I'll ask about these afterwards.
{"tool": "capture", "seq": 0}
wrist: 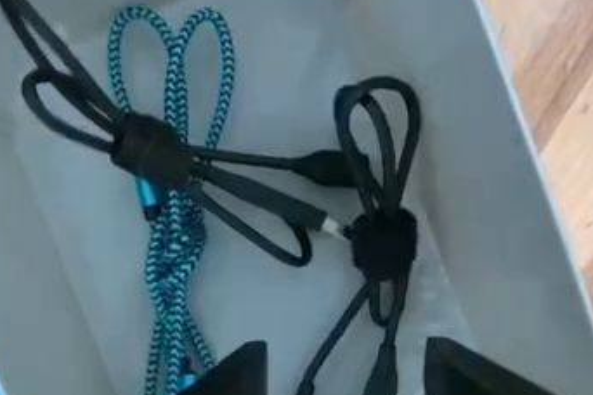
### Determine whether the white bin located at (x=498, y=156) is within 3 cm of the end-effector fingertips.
Nope.

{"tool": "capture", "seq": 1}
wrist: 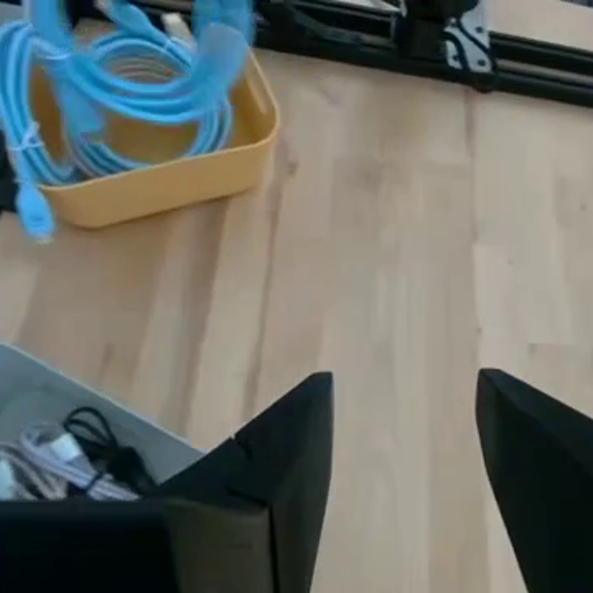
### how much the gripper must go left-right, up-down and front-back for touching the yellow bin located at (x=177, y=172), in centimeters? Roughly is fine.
Left by 15 cm, up by 0 cm and forward by 33 cm.

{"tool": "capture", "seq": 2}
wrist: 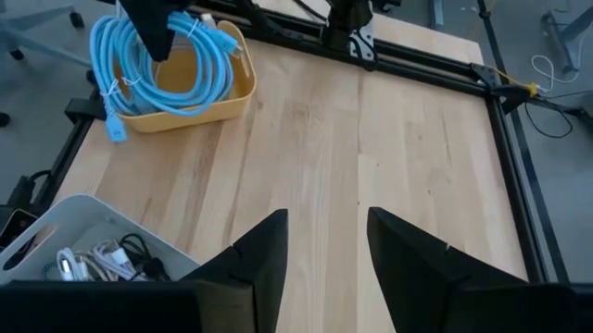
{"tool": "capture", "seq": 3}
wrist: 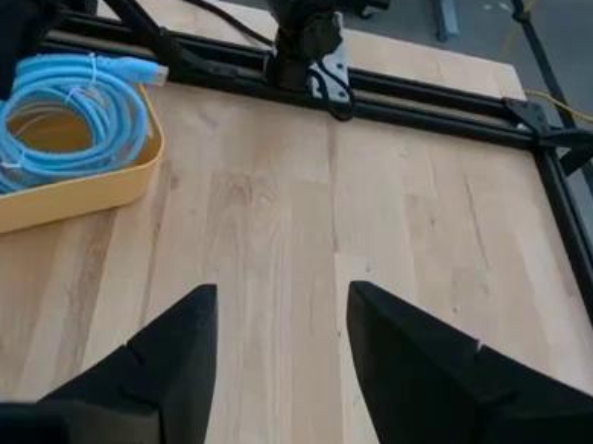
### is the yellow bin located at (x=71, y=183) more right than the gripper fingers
Nope.

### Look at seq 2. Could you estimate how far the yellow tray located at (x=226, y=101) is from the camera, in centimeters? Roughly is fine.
44 cm.

